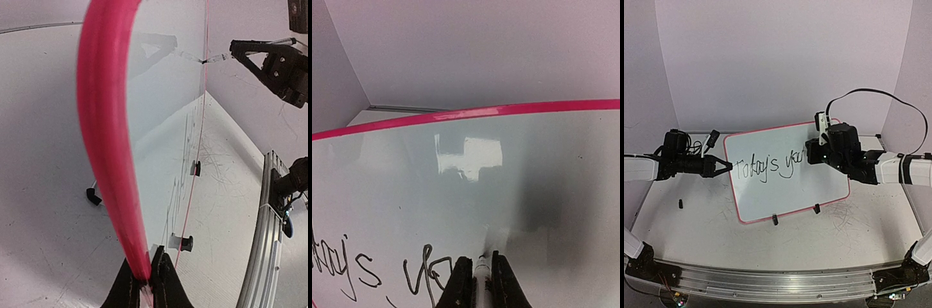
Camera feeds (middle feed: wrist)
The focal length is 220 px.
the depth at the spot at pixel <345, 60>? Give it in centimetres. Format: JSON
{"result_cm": 64.3}

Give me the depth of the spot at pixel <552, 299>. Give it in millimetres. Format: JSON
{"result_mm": 128}

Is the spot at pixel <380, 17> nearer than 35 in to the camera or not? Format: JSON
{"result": true}

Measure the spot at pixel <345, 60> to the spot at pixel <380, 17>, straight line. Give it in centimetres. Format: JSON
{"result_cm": 25.3}

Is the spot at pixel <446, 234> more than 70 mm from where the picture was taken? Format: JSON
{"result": true}

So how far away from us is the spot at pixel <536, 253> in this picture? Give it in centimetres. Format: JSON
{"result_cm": 12.5}

